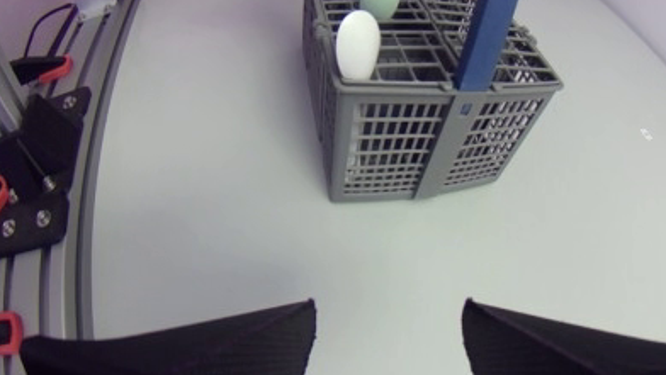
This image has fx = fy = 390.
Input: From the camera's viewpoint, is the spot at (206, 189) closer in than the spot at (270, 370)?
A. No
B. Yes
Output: A
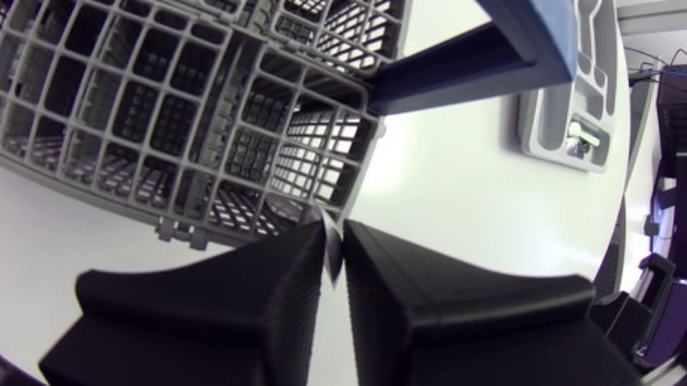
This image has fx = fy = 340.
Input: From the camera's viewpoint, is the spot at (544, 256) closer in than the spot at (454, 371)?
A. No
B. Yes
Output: A
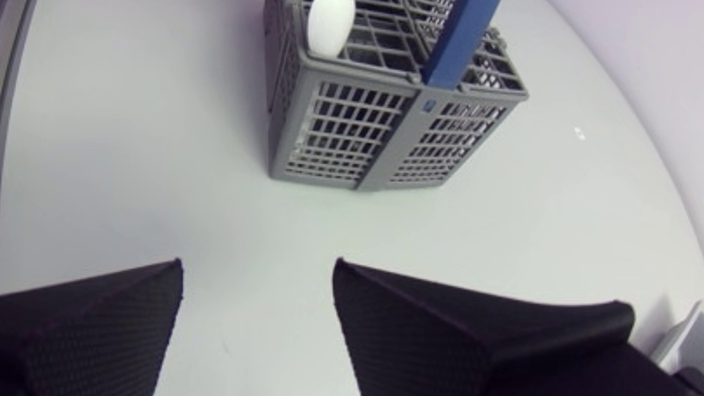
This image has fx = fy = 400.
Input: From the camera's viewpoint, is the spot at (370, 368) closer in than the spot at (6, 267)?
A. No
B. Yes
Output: B
